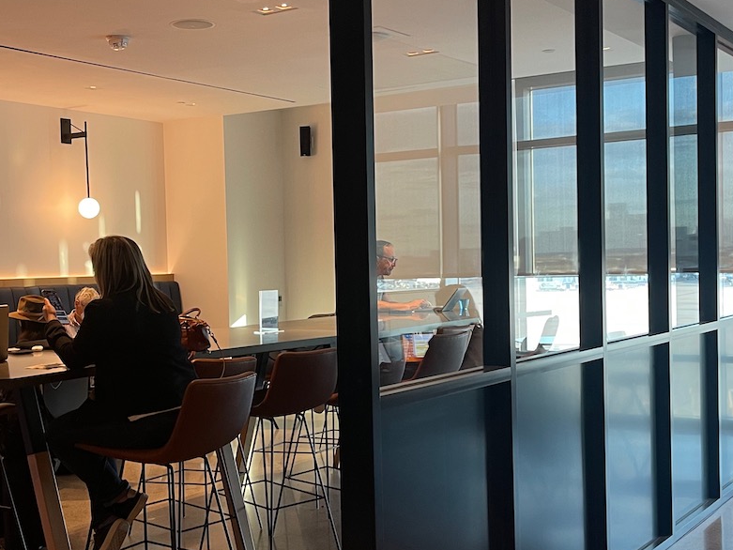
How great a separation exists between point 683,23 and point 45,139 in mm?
5854

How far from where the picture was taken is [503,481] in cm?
345

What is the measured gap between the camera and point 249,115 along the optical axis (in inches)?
400

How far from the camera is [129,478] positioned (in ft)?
20.8

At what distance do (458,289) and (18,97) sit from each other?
6178 mm

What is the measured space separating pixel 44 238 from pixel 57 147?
0.85 meters

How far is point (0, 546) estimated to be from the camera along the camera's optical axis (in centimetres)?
501

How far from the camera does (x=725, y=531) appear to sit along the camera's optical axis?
5.16 metres

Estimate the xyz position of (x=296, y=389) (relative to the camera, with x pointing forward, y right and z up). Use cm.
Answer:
(436, -31, -49)

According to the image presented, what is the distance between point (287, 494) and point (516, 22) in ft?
11.5

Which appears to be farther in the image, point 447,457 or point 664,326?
point 664,326

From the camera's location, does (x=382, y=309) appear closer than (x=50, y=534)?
Yes

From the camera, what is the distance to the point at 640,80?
4.76 metres

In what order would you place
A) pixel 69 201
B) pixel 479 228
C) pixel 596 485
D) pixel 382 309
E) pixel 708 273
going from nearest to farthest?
pixel 382 309
pixel 479 228
pixel 596 485
pixel 708 273
pixel 69 201

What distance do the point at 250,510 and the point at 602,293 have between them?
8.40ft

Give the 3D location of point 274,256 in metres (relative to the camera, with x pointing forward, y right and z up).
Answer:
(10.48, -0.96, 0.19)

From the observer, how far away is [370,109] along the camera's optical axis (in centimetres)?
279

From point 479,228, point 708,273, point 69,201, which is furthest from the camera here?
point 69,201

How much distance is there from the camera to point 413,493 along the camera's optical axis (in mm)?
3020

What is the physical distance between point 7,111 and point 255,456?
3867 mm

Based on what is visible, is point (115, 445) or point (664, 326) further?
point (664, 326)

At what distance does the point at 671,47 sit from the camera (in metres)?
5.20

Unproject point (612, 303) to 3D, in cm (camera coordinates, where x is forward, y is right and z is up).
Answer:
(436, 105, -12)
